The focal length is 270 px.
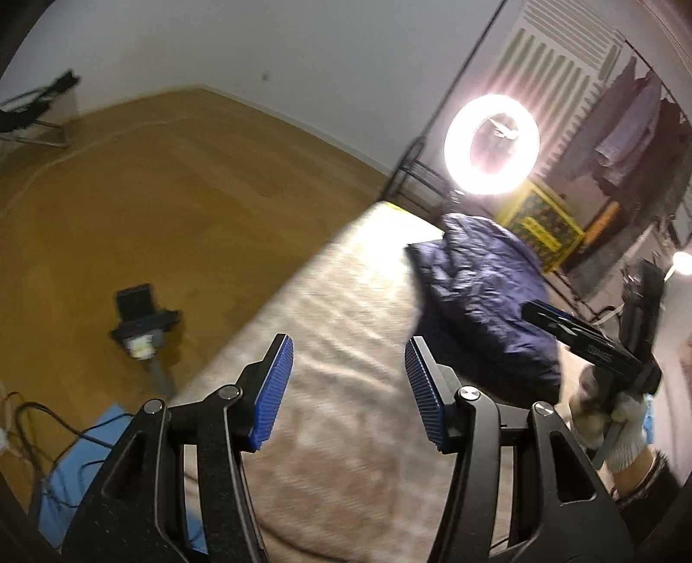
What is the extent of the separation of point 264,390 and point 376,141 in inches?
64.04

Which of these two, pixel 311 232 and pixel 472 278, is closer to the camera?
pixel 472 278

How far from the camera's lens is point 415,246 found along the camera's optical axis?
1.544ft

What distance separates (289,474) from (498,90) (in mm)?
1243

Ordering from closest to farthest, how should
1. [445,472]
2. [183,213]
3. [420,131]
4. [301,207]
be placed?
[445,472], [183,213], [301,207], [420,131]

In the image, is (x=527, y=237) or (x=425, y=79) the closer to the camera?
(x=527, y=237)

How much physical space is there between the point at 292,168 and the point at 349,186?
0.290 metres

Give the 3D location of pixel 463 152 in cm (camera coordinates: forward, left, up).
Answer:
(53.2, -28.7, 29.8)

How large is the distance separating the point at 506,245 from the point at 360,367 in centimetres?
40.2

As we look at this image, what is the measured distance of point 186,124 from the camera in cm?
115.8

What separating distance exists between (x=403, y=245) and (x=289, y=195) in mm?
680

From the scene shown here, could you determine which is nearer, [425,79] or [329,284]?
[329,284]

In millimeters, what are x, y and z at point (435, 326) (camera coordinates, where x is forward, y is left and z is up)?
(371, -138, -68)

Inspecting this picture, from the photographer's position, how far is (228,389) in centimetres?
7.6

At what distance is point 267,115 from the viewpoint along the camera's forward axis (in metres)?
1.550

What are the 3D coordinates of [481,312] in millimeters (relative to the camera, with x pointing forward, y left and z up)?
(352, -205, -48)

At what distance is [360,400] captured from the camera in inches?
10.34

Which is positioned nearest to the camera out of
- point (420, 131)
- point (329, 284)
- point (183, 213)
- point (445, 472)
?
point (445, 472)

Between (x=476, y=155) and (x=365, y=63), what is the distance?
1.125 m

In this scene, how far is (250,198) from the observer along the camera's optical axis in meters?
0.933

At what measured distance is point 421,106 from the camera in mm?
1207

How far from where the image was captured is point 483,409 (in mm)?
65

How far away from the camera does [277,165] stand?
1149 mm
